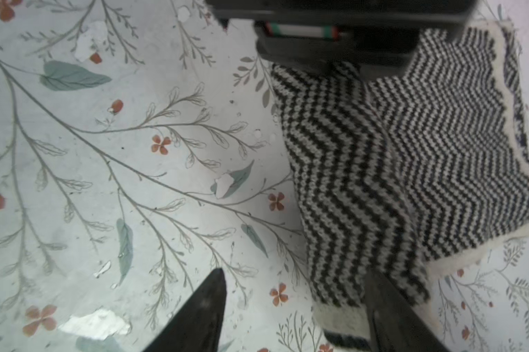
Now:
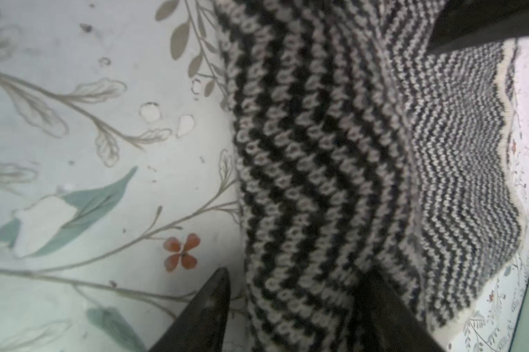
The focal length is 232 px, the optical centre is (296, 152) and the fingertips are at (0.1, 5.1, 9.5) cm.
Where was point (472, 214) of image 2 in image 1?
[471, 180]
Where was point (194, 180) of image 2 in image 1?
[278, 165]
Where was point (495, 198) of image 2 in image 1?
[501, 168]
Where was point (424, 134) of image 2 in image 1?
[419, 126]
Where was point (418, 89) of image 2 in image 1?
[408, 97]
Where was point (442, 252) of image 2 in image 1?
[443, 206]
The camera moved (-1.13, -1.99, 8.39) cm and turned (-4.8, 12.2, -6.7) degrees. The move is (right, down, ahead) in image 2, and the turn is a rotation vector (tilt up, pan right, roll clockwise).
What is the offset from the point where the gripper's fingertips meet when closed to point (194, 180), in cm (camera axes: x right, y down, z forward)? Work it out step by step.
In image 1: (278, 165)
Lens distortion: small
Corrected for the turn = (278, 165) rotated by (4.8, -12.2, 6.7) degrees = (226, 140)
Disparity in y = 140 - 180 = -40 px
Pixels from centre = 140 - 152 = -12 px
Depth = (focal length * move down - pixels from centre * move ahead) / disparity = (232 * (-1.99) - (-12) * 8.39) / (-40) = (-461.68 - (-100.68)) / (-40) = -361 / (-40) = 9.0 cm
Right of the camera = (x - centre x) * depth / focal length = (194 - 296) * 9.0 / 232 = -4.0 cm
Down from the camera = (y - centre y) * depth / focal length = (180 - 152) * 9.0 / 232 = 1.1 cm
From the fingertips = (right, down, depth) - fingertips = (-4.0, 1.1, 9.0) - (0.1, 5.1, 9.5) = (-4.1, -4.0, -0.5) cm
Between the fingers? no
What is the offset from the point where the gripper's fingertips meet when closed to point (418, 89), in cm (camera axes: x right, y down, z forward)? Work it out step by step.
In image 1: (408, 97)
Lens distortion: small
Corrected for the turn = (408, 97) rotated by (4.8, -12.2, 6.7) degrees = (360, 91)
Disparity in x = 360 - 418 = -58 px
Pixels from centre = 360 - 296 = 64 px
Depth = (focal length * move right - pixels from centre * move ahead) / disparity = (232 * (-1.13) - 64 * 8.39) / (-58) = (-262.16 - 536.96) / (-58) = -799.12 / (-58) = 13.8 cm
Right of the camera ~ 7.3 cm
Down from the camera ~ -3.5 cm
From the fingertips = (right, down, depth) - fingertips = (7.3, -3.5, 13.8) - (0.1, 5.1, 9.5) = (7.2, -8.6, 4.3) cm
Between the fingers? no
